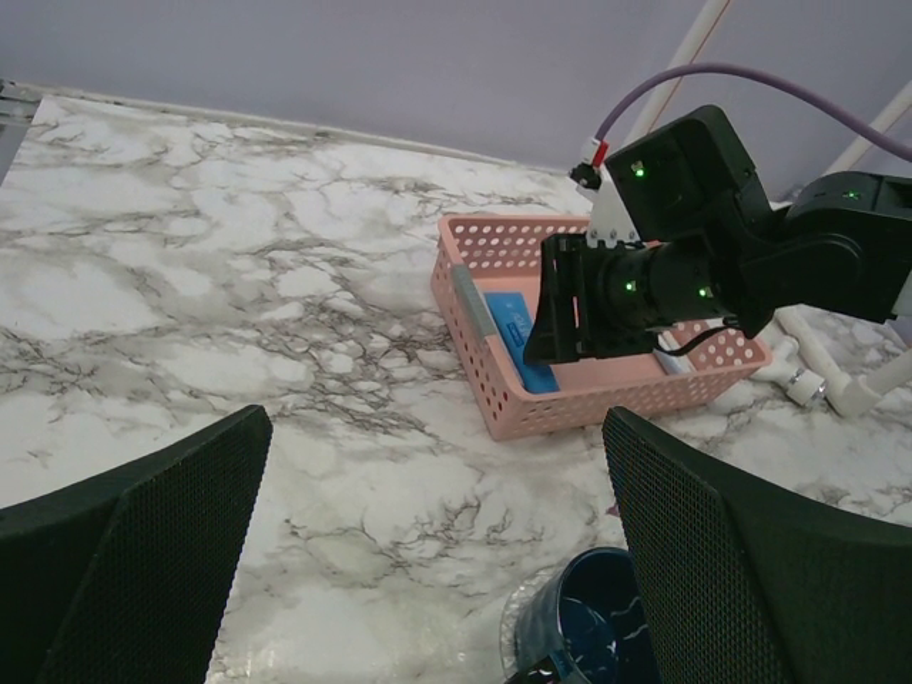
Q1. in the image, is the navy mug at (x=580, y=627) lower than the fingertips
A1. yes

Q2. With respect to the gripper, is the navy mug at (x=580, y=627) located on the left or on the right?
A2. right

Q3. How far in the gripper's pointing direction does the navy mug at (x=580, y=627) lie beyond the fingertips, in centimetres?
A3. 2.1

